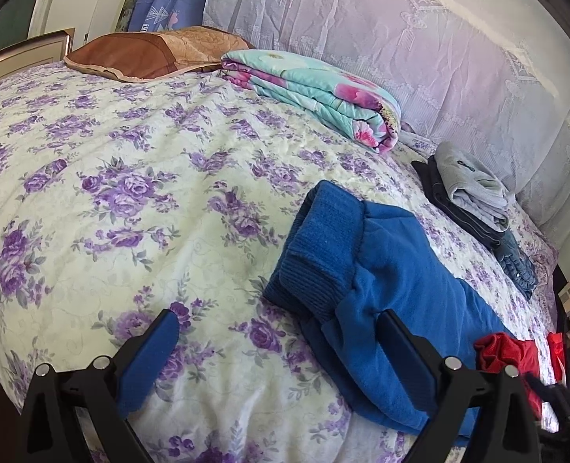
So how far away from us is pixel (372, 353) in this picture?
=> about 3.7 in
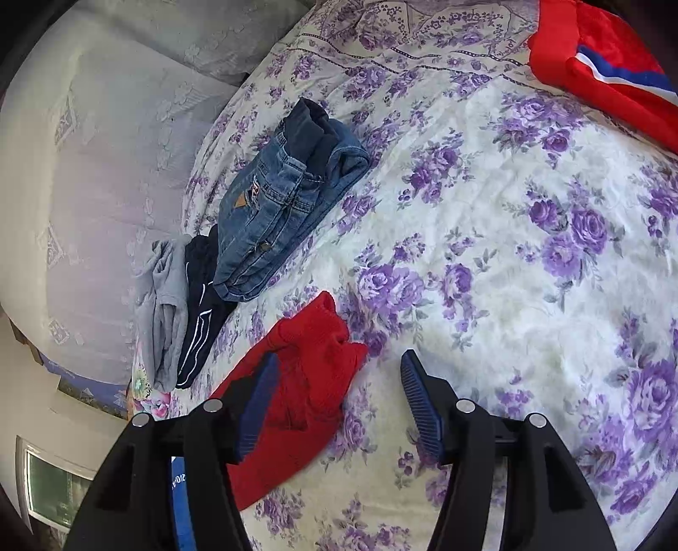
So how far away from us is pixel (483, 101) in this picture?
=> about 5.3 in
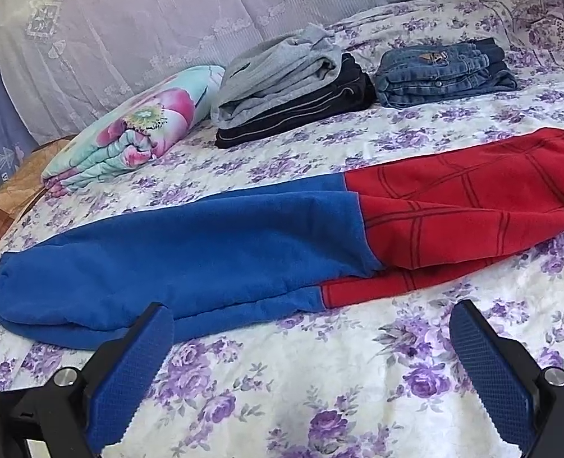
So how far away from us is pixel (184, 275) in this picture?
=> about 10.5 in
